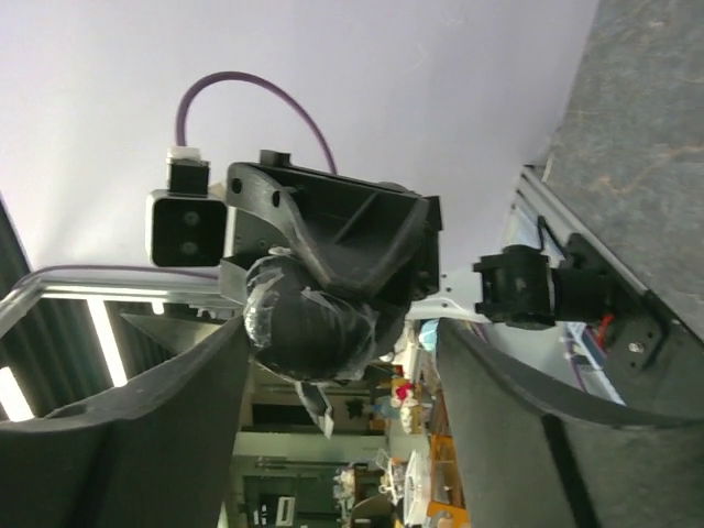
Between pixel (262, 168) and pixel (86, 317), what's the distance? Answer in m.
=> Taking depth into account, pixel (262, 168) and pixel (86, 317) are 3.563 metres apart.
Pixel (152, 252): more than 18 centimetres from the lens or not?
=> yep
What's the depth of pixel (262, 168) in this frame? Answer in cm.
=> From the lens, pixel (262, 168) is about 21.2 centimetres away.
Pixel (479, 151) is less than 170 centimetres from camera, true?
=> yep
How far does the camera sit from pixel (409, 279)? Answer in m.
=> Pixel (409, 279) is at a depth of 0.205 metres.
